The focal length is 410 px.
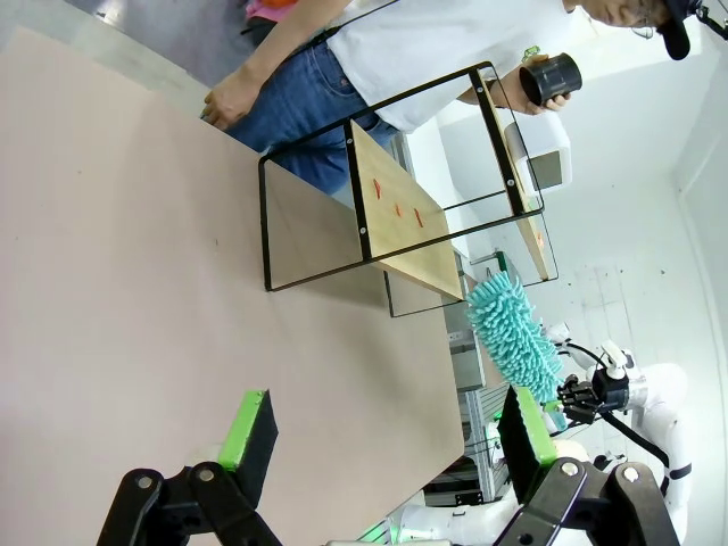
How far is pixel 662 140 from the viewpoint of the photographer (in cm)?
268.7

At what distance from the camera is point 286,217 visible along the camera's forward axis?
640mm

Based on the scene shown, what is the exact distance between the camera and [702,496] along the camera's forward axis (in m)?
2.387

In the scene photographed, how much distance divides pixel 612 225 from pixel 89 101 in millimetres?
3963

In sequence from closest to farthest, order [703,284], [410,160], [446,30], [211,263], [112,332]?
[112,332] → [211,263] → [446,30] → [410,160] → [703,284]

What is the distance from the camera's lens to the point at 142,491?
8.1cm

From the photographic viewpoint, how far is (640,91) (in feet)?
7.198

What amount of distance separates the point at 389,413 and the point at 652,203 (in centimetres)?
375.4

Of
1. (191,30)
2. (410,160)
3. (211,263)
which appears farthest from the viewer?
(191,30)

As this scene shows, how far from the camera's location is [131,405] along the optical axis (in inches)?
12.87

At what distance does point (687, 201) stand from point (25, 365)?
4.391 m

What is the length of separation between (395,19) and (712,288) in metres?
3.650

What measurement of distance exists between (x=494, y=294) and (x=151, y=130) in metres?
0.523

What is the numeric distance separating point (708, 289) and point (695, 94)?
5.539ft

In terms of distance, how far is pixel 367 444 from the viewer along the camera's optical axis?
26.40 inches

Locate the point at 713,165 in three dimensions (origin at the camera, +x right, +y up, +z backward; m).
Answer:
(2.856, 1.079, -2.457)

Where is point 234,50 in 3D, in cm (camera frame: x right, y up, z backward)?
(-65.6, 116.4, -164.9)

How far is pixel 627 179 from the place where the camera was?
3208 millimetres

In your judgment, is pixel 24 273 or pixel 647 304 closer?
pixel 24 273

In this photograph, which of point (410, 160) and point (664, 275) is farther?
point (664, 275)

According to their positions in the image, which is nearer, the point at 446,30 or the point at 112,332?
the point at 112,332

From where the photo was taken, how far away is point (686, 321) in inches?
111.93

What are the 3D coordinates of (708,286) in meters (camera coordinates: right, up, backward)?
(2.986, 0.075, -2.790)
